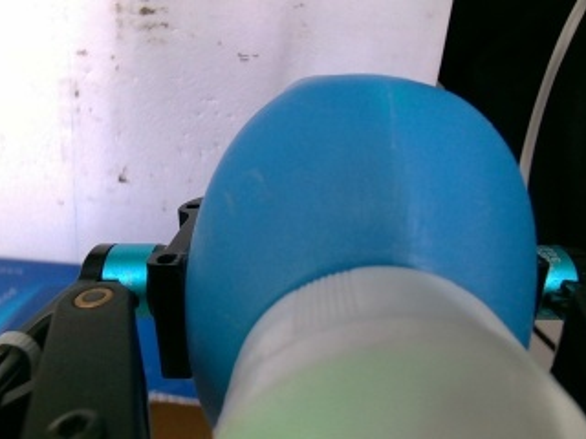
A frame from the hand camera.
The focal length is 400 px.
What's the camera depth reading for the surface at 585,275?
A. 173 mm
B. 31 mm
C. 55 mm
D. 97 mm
D.
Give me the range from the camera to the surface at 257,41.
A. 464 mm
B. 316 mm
B.
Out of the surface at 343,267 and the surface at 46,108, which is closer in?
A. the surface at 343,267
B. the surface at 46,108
A.
